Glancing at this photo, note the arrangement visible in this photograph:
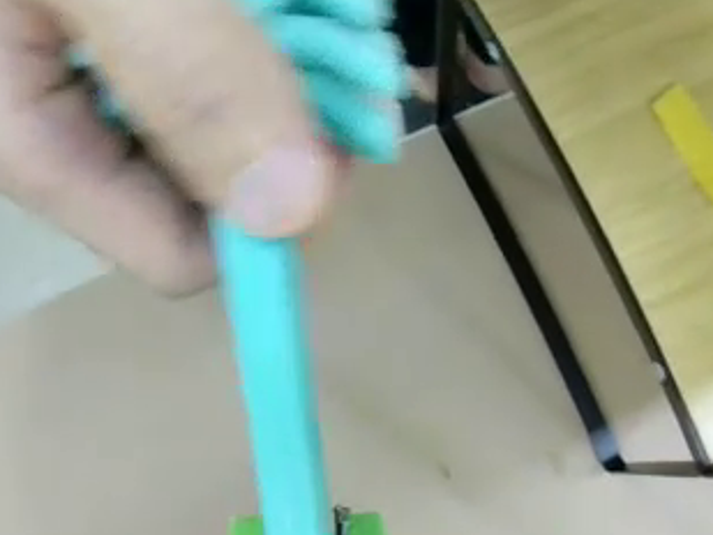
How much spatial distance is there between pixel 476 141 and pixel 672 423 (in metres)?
0.184

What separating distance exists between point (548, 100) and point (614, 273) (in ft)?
0.211

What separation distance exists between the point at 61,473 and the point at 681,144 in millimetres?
351

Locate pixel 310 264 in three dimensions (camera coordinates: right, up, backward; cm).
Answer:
(-2.4, 0.2, -44.6)

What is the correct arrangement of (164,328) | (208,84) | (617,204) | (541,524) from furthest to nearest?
(164,328) > (541,524) > (617,204) > (208,84)

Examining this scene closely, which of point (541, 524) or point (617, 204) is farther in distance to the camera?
point (541, 524)

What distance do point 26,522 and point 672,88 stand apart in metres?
0.387

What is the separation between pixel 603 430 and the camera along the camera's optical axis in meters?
0.417

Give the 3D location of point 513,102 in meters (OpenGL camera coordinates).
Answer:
(0.089, 0.092, -0.459)

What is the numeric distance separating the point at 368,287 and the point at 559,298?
102 millimetres

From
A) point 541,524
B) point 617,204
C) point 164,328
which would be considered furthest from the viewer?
point 164,328

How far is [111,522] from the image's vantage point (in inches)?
16.61

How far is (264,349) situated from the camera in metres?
0.118

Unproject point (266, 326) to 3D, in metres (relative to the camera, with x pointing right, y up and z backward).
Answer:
(-0.013, -0.008, -0.118)

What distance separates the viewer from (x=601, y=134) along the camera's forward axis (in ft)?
0.932

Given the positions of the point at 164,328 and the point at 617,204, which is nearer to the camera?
the point at 617,204

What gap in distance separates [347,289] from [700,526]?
0.227 metres

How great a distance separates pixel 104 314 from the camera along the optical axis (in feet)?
1.468

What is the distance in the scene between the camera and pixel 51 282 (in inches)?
53.16

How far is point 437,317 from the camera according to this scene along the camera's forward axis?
17.15 inches

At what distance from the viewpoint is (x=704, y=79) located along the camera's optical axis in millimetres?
286

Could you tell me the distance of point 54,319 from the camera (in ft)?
1.475
